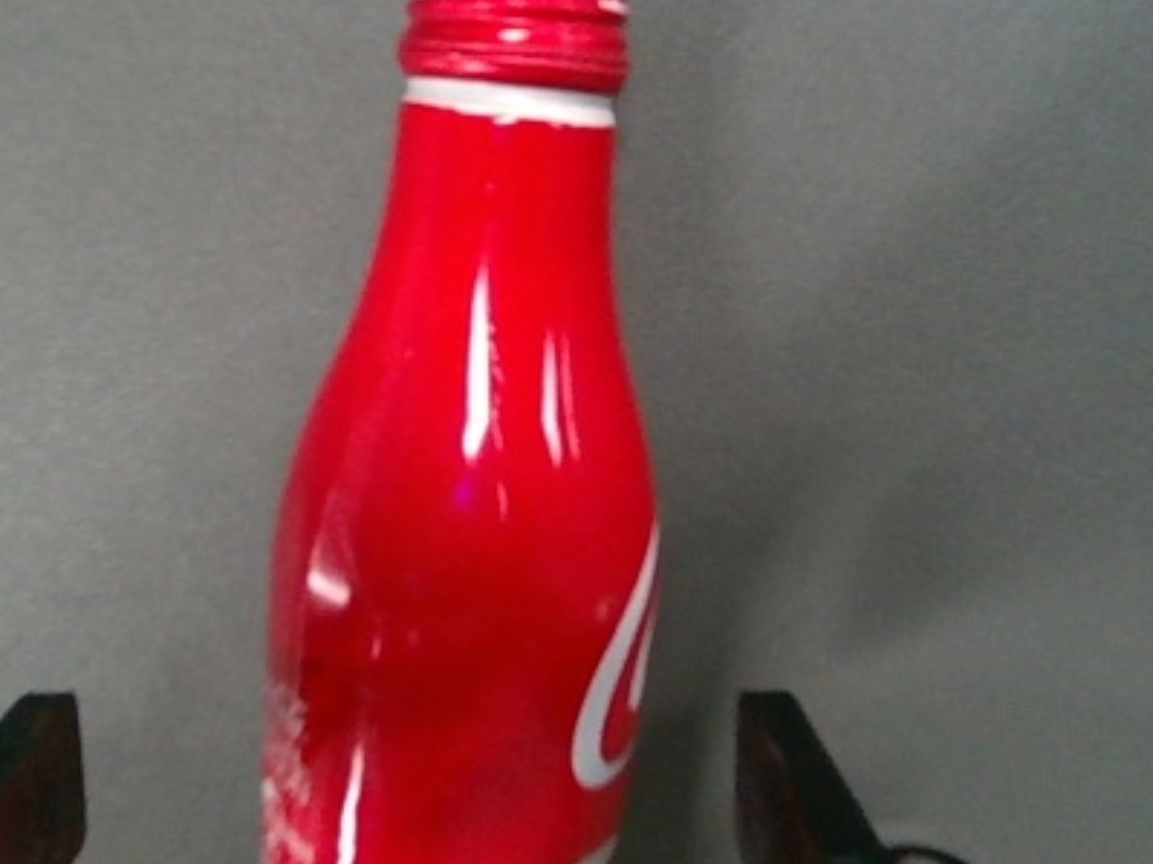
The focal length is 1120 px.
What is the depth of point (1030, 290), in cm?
16.0
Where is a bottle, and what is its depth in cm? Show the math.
Position in the image: (469, 524)
Opposite edges: (292, 470), (650, 490)
Size in the image = sqrt((650 - 292)^2 + (490 - 470)^2) = 359 px
Real size ≈ 4.3 cm
Distance = focal length * real size / size in the image = 1120 * 4.3 / 359 = 13.4 cm
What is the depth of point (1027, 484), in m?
0.165
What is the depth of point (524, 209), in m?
0.125
